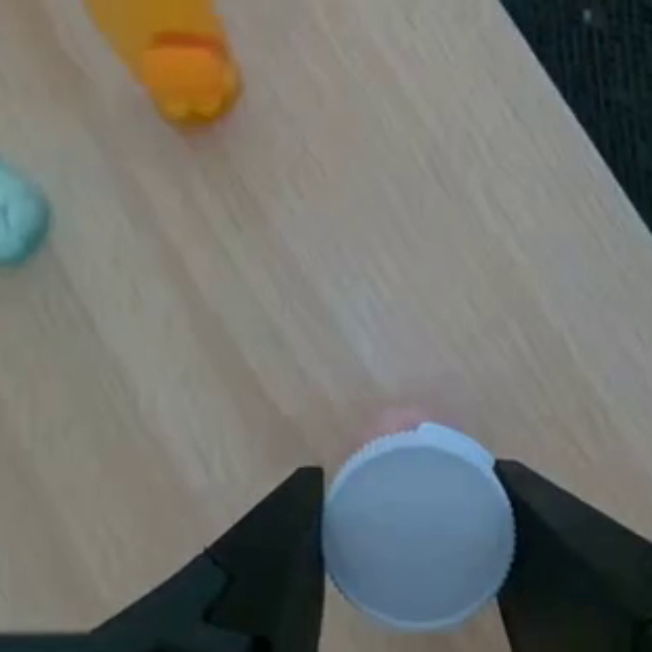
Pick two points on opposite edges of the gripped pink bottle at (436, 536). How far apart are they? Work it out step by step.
Real span ≈ 2.6 cm
Edges: (337, 474), (506, 580)
Span in pixels = √((506 − 337)² + (580 − 474)²) = 199 px
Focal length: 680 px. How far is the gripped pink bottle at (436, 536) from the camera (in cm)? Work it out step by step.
Depth = focal length × real span / span in pixels = 680 × 2.6 / 199 = 8.9 cm
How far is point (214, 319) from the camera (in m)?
0.156
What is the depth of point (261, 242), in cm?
15.6
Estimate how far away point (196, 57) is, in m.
0.141
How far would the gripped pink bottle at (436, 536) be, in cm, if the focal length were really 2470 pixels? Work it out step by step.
Depth = focal length × real span / span in pixels = 2470 × 2.6 / 199 = 32.3 cm
